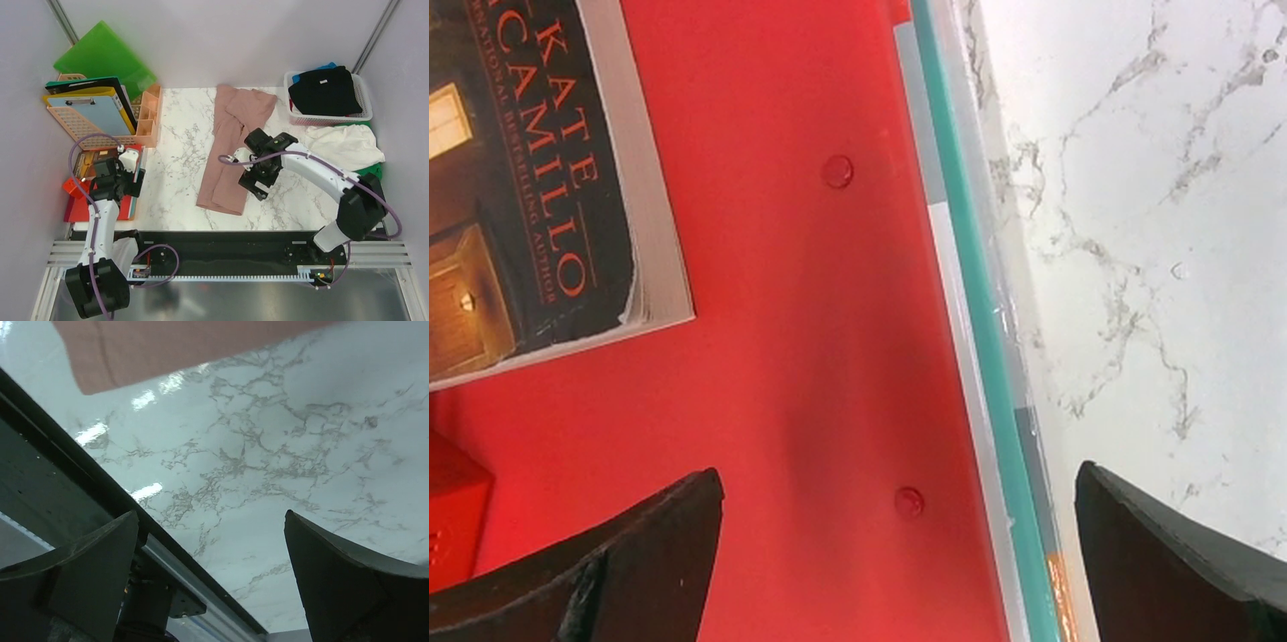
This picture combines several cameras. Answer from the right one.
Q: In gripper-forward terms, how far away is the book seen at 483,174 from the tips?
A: Moving straight along its axis, the tool tip reaches the level of the book seen at 483,174 after 10 cm.
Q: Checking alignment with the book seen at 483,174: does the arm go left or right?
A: Compared with the jaws, the book seen at 483,174 is off to the left.
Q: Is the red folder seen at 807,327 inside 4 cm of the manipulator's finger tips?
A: No
